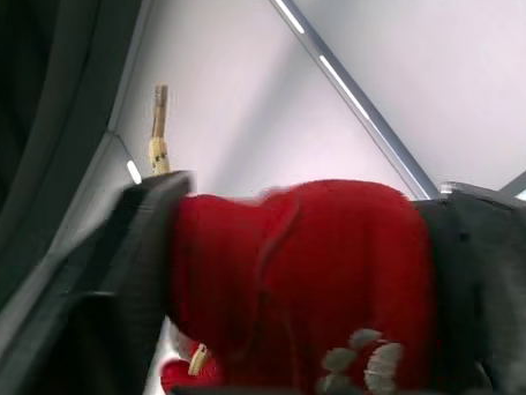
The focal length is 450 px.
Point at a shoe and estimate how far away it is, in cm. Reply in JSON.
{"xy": [301, 276], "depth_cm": 8.0}
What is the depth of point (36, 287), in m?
0.07
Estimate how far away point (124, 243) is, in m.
0.07
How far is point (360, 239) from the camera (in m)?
0.08
